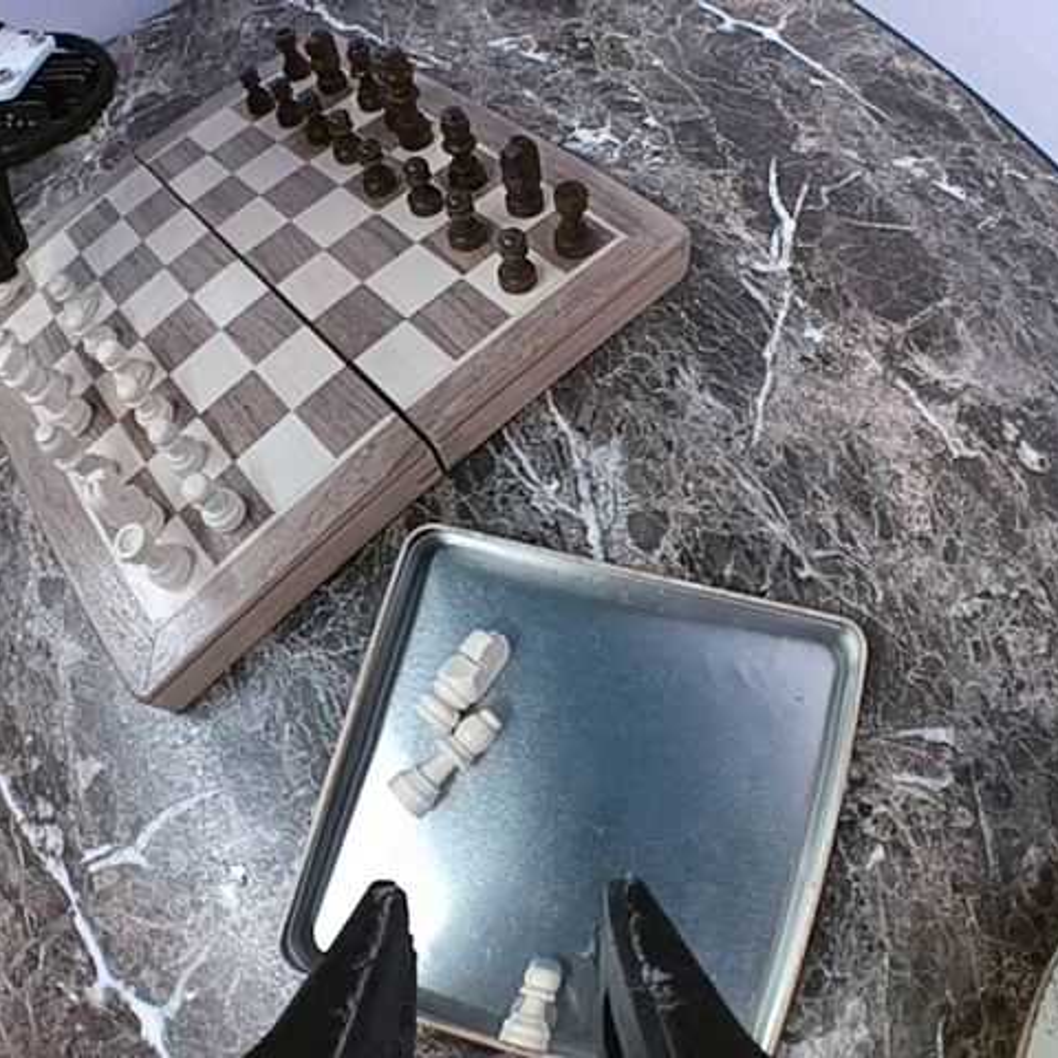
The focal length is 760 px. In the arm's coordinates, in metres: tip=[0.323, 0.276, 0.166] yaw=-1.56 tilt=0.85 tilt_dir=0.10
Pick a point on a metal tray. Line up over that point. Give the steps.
Metal tray: pixel (671, 750)
Where the gripper would land: (552, 865)
Gap right in the picture ≈ 0.040 m
Gap up in the picture ≈ 0.039 m
Picture right, in the arm's axes = (cos(yaw), sin(yaw)) = (cos(-1.56), sin(-1.56)) = (0.011, -1.000)
Picture up, in the arm's axes = (-sin(yaw), cos(yaw)) = (1.000, 0.011)
Move = gap right · picture right + gap up · picture up = 0.040 · (0.011, -1.000) + 0.039 · (1.000, 0.011) = (0.039, -0.040) m
New position = tip + move = (0.323, 0.276) + (0.039, -0.040) = (0.362, 0.236) m
Distance to move = √(0.039² + (-0.040)²) = 0.056 m
Lined up already (within 0.02 m)? 0.056 ≥ 0.02, so no
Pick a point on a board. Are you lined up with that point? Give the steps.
Board: pixel (342, 353)
Where the gripper would land: (552, 865)
Gap right in the picture ≈ -0.079 m
Gap up in the picture ≈ 0.190 m
Picture right, in the arm's axes = (cos(yaw), sin(yaw)) = (cos(-1.56), sin(-1.56)) = (0.011, -1.000)
Picture up, in the arm's axes = (-sin(yaw), cos(yaw)) = (1.000, 0.011)
Move = gap right · picture right + gap up · picture up = -0.079 · (0.011, -1.000) + 0.190 · (1.000, 0.011) = (0.189, 0.081) m
New position = tip + move = (0.323, 0.276) + (0.189, 0.081) = (0.512, 0.357) m
Distance to move = √(0.189² + 0.081²) = 0.206 m
Lined up (within 0.02 m)? 0.206 ≥ 0.02, so no
